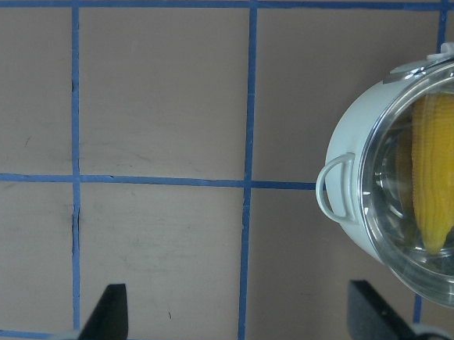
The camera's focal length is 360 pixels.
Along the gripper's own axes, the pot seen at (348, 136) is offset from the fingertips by 143mm right, 59mm up and 243mm forward.
